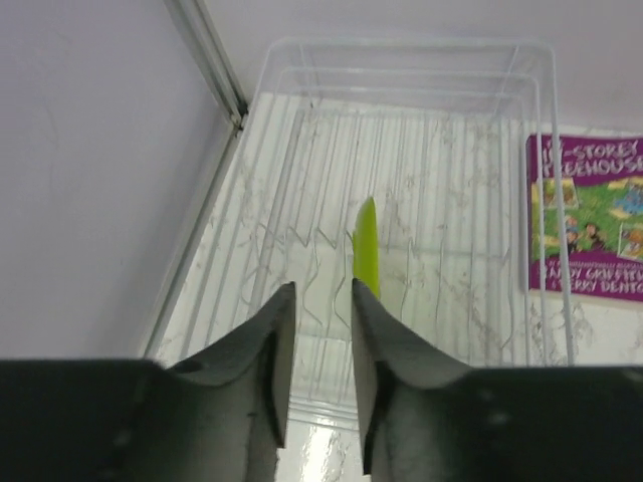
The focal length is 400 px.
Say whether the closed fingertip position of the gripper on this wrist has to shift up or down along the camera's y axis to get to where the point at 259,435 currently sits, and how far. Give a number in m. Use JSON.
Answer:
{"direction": "down", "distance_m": 0.018}

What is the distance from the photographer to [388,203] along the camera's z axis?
48.6 centimetres

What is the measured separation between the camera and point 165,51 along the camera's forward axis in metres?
0.447

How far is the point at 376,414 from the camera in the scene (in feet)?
0.241

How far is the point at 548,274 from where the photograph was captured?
15.90 inches

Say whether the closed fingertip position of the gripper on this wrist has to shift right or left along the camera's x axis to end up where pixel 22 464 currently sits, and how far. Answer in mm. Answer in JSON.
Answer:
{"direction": "left", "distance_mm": 21}

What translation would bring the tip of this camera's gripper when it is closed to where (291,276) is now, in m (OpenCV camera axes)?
(-0.040, 0.022, 0.315)

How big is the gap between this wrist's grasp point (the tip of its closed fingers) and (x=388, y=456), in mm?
83

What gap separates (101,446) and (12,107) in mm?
369

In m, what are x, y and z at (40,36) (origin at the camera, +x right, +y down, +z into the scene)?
(-0.227, -0.163, 0.309)

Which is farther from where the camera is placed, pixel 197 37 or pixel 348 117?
pixel 348 117

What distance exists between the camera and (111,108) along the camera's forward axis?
1.272 ft

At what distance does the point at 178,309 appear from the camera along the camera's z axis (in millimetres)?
465

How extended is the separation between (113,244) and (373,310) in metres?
0.400

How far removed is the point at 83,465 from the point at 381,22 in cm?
48.1

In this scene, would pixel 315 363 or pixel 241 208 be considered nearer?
pixel 315 363

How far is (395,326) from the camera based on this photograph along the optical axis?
3.89 inches

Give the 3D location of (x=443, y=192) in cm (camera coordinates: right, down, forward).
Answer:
(14.2, -6.1, 48.2)

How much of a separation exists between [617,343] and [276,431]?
430 millimetres

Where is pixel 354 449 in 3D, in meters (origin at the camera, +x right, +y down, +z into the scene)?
(0.026, 0.204, 0.385)

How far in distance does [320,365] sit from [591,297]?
11.15 inches

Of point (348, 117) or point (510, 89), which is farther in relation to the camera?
point (348, 117)

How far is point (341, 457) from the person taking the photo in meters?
0.384

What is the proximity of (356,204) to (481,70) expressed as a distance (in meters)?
0.212

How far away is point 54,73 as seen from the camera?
1.068 feet

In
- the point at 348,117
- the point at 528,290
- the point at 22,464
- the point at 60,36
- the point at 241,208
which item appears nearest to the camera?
the point at 22,464

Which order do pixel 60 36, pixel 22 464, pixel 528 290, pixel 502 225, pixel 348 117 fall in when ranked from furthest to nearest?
pixel 348 117
pixel 502 225
pixel 528 290
pixel 60 36
pixel 22 464
